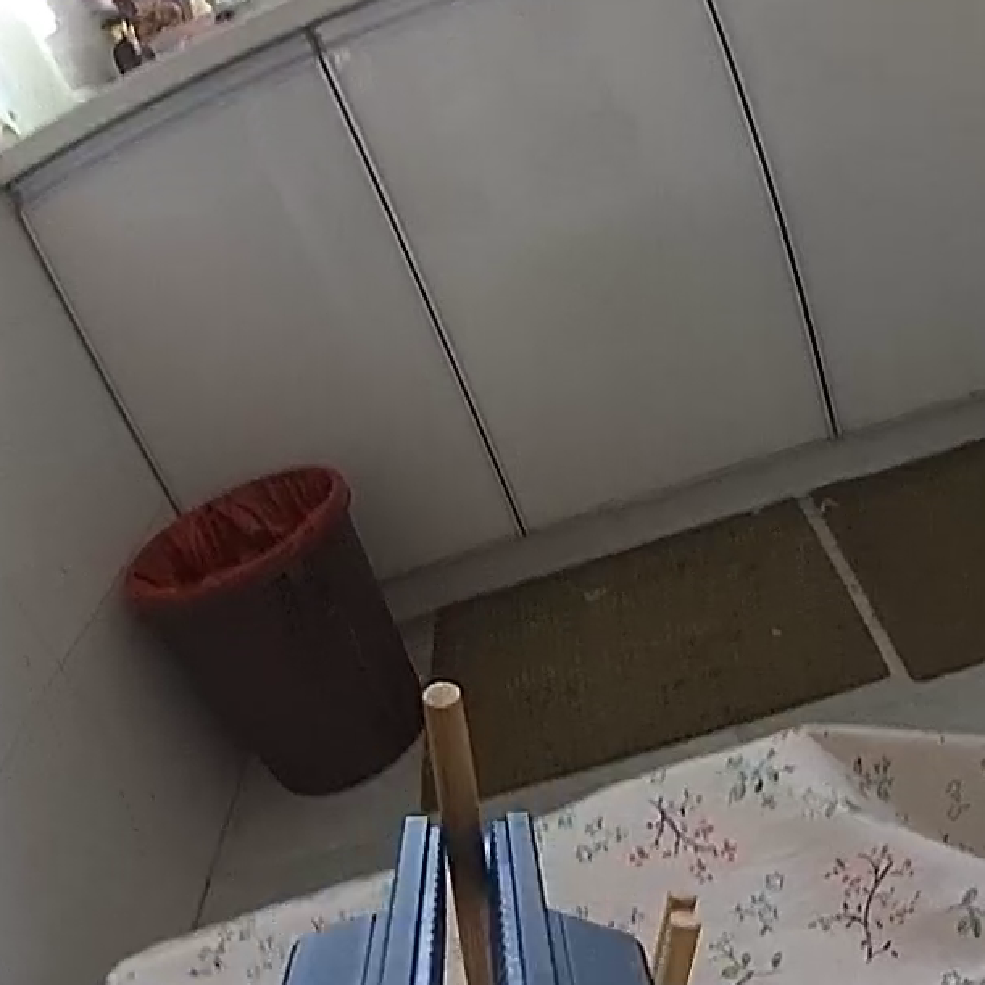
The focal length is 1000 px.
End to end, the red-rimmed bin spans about 364 millimeters.
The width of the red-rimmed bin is 223 millimeters.
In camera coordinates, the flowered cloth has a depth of 407 millimeters.
